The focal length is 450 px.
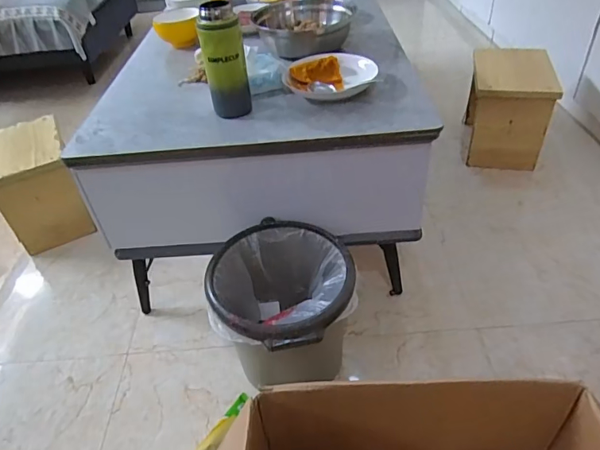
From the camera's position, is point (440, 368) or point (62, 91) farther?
point (62, 91)

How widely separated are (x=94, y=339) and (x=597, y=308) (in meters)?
1.192

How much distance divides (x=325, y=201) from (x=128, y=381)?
623 mm

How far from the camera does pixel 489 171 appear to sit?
146.0cm

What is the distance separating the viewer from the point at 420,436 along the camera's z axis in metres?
0.728

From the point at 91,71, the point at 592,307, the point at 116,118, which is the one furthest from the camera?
the point at 91,71

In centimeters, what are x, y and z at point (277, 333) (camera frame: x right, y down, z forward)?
(-3.7, 17.7, 74.0)

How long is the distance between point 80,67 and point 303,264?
179.6cm

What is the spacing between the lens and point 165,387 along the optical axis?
976mm

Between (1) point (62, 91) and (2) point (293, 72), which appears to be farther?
(1) point (62, 91)

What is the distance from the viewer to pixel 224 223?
1.141 metres

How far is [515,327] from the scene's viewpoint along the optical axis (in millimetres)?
1052

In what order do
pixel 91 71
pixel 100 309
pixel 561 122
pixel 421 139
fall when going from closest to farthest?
pixel 421 139 → pixel 100 309 → pixel 561 122 → pixel 91 71

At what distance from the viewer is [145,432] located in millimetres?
913

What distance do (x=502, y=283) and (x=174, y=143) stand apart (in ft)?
2.815

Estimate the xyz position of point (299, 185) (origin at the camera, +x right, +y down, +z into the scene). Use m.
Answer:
(-0.003, -0.100, 1.142)

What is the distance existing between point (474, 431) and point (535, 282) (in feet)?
1.818

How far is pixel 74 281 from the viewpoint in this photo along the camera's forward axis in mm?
1234

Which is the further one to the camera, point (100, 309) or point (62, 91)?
point (62, 91)

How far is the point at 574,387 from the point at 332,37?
846mm

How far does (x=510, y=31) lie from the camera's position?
197.8 centimetres

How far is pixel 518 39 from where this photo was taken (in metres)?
1.913

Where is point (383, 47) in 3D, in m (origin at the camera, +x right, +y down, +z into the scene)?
(0.202, -0.433, 1.099)
